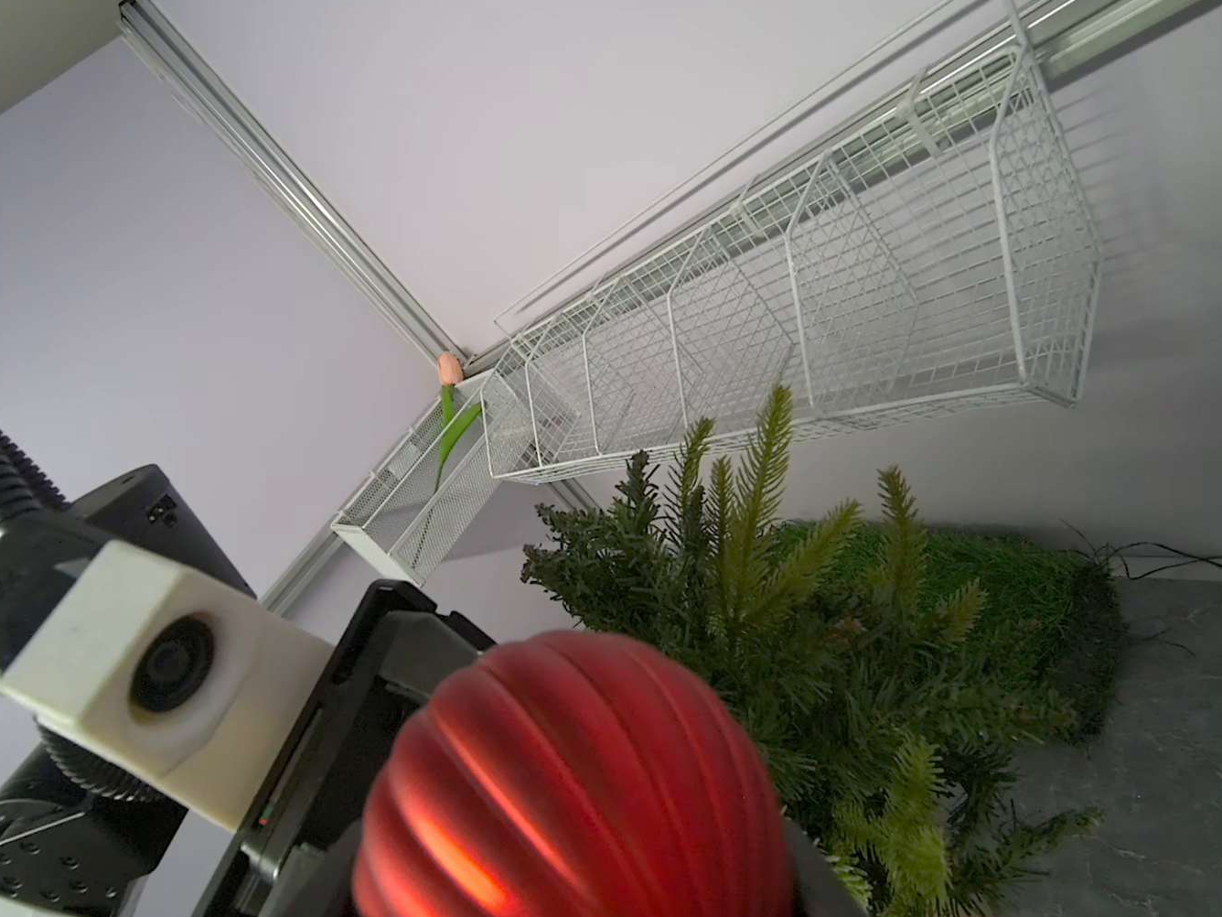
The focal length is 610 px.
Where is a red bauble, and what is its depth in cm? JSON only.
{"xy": [573, 868], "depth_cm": 6.6}
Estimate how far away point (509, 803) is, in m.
0.069
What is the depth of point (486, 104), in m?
0.539
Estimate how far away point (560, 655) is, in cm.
8.1
